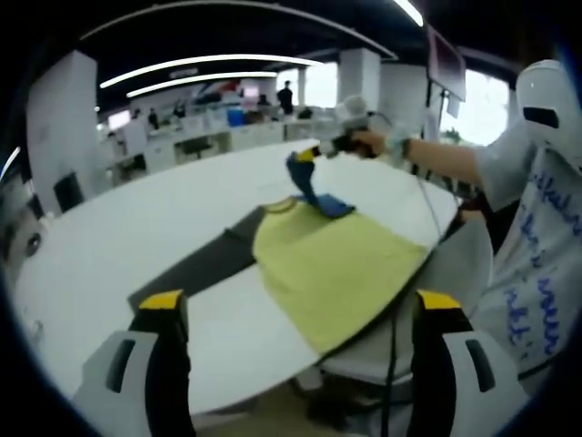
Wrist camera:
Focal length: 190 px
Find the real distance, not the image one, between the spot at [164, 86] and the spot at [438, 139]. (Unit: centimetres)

720.3 cm

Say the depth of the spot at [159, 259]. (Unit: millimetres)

380 mm

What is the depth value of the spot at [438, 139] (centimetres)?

93.2 cm

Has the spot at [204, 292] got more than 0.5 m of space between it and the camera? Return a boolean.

False

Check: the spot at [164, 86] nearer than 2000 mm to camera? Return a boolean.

False

